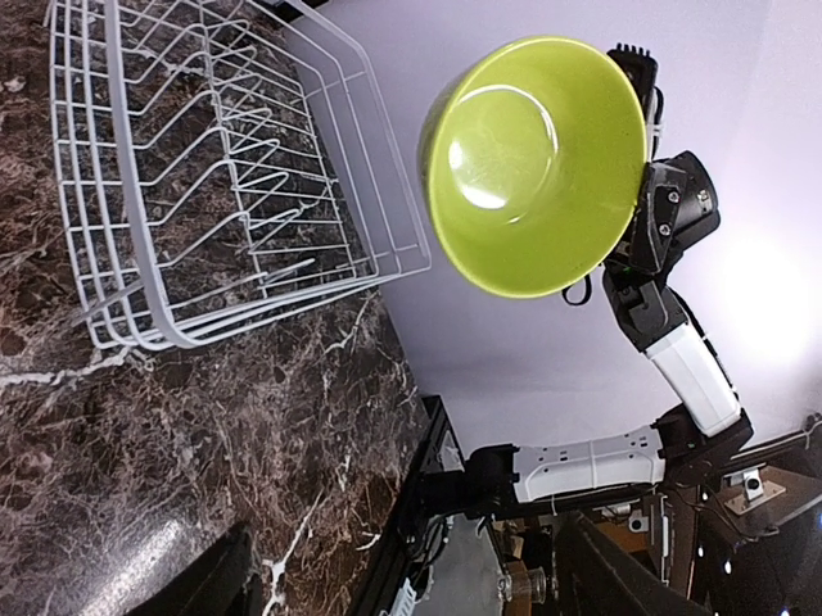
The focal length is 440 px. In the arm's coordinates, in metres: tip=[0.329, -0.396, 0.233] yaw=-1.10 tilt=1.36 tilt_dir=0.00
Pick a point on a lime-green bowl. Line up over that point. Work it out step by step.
Lime-green bowl: pixel (534, 144)
Spot straight below the gripper: (47, 515)
Error right in the image ≈ 0.032 m
Error up in the image ≈ 0.170 m
Image right, in the arm's axes = (cos(yaw), sin(yaw)) = (cos(-1.10), sin(-1.10)) = (0.454, -0.891)
Image up, in the arm's axes = (-sin(yaw), cos(yaw)) = (0.891, 0.454)
Move = error right × image right + error up × image up = 0.032 × (0.454, -0.891) + 0.170 × (0.891, 0.454) = (0.166, 0.049) m
New position = tip + move = (0.329, -0.396) + (0.166, 0.049) = (0.495, -0.347) m
Distance to move = √(0.166² + 0.049²) = 0.173 m
Lined up before the move (within 0.02 m)? 0.173 ≥ 0.02, so no
